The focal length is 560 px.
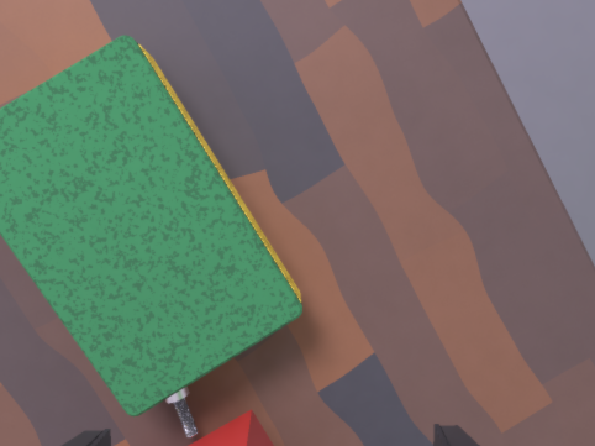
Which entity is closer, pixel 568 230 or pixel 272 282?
pixel 272 282

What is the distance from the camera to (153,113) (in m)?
0.19

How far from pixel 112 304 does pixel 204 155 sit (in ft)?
0.20

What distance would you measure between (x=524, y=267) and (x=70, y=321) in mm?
177

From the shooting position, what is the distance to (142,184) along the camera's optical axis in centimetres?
19.6

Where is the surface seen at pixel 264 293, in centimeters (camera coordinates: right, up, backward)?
(-1.1, -2.5, -20.0)

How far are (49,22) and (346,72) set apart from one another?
11.3 centimetres

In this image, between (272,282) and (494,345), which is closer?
(272,282)

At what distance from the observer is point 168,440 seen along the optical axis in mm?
232

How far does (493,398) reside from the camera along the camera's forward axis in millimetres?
234

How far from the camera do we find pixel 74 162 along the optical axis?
0.20m

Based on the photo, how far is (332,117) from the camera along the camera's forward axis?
225 mm

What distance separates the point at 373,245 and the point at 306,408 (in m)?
0.07

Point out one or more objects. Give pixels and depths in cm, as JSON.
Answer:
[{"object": "sponge", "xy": [127, 224], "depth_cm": 19.7}, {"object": "bolt", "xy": [184, 412], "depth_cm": 22.5}]

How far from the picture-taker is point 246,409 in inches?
9.15

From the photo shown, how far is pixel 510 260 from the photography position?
0.756 feet

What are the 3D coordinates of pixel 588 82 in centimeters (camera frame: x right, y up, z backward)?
(47.0, 22.8, -89.1)
